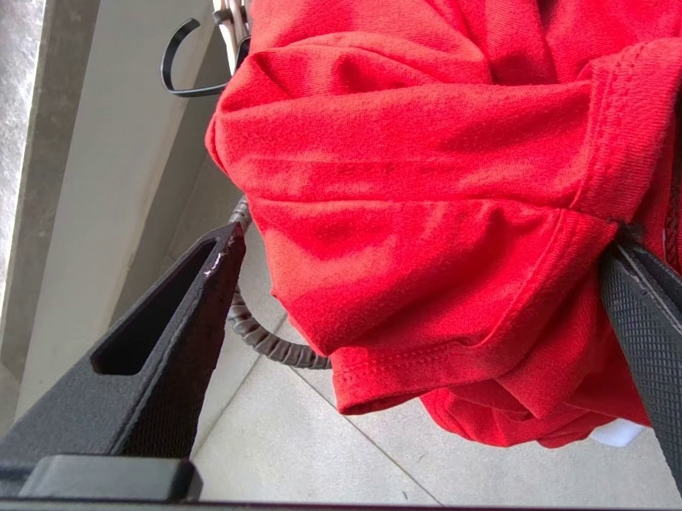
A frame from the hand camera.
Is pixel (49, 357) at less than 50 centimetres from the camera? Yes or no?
no
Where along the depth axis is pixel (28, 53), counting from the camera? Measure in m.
~0.444 metres
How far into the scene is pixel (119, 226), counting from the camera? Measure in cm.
~71.5 centimetres
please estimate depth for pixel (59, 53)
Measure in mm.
~447 millimetres
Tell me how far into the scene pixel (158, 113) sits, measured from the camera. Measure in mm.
~609 millimetres
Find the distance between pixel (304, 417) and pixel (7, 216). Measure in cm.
~53.7 centimetres
